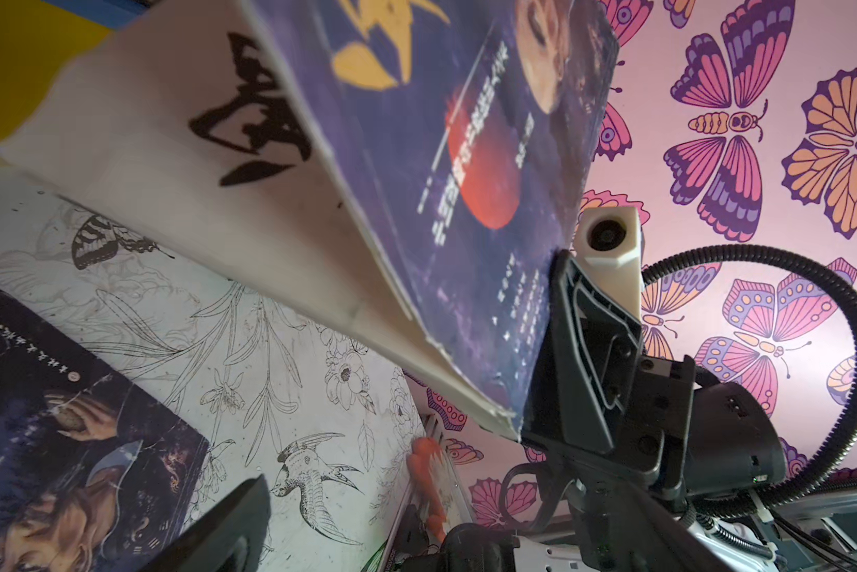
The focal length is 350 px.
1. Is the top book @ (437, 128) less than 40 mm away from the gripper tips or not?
no
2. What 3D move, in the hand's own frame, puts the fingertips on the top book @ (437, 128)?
1 mm to the right / 86 mm up / 16 mm forward
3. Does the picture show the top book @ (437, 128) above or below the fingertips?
above
